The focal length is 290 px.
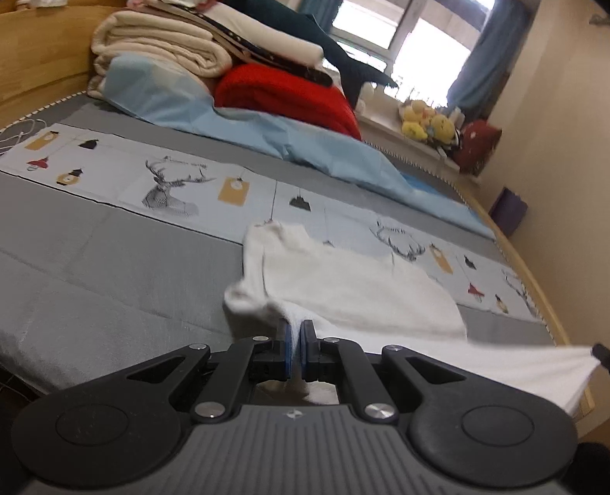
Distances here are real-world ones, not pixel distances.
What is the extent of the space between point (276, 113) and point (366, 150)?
346 mm

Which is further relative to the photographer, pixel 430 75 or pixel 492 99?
pixel 430 75

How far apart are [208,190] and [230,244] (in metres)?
0.185

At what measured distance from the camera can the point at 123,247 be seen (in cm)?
41.4

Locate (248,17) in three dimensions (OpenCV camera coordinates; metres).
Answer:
(-0.211, -0.902, 0.843)

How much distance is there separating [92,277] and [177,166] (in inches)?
15.79

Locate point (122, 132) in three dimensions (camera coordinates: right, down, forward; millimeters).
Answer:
(-555, -360, 704)

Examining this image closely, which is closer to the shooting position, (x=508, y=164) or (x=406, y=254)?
(x=406, y=254)

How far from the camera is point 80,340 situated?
0.270 meters

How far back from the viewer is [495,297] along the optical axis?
0.769 metres

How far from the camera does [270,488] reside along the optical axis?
0.037m

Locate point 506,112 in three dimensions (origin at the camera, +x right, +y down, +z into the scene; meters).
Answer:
(1.316, -0.890, 1.382)

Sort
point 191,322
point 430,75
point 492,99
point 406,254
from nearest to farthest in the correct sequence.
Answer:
point 191,322
point 406,254
point 492,99
point 430,75

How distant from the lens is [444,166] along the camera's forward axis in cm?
157.9

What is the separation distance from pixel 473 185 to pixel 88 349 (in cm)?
199.4

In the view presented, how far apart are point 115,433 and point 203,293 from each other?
390 millimetres

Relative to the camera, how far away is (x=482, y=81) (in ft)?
5.357

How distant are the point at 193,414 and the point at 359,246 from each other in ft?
2.128

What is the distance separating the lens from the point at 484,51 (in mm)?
1545

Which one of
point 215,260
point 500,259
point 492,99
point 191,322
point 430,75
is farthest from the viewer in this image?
point 430,75

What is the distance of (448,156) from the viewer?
1626 millimetres

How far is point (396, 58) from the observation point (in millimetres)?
1923

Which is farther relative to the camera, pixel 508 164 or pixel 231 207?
pixel 508 164
